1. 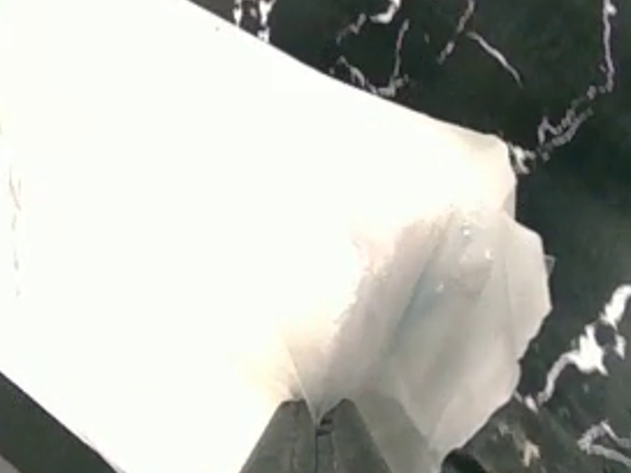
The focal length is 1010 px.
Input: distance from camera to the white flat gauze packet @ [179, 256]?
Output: 5.7 inches.
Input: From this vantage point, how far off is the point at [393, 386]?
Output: 5.5 inches.
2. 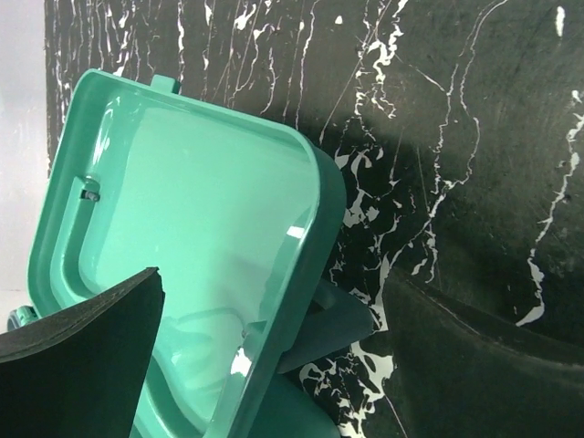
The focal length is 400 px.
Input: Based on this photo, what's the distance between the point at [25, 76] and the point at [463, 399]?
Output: 27.5 inches.
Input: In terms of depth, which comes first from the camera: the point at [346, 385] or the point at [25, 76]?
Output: The point at [346, 385].
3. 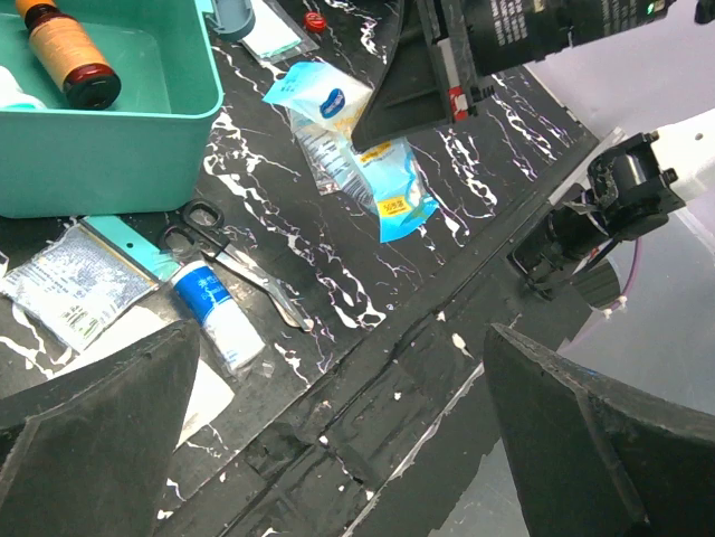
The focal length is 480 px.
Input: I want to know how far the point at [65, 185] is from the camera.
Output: 12.6 inches.
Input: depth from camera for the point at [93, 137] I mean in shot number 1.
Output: 5.9 inches.
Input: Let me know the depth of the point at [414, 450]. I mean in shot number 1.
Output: 5.7 inches.
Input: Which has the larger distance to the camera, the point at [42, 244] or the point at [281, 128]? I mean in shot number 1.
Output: The point at [42, 244].
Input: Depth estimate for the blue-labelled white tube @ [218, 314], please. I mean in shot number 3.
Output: 13.9 inches.
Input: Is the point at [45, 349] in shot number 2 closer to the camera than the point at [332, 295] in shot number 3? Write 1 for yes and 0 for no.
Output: 1
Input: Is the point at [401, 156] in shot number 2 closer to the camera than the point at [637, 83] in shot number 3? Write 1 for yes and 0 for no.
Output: 1
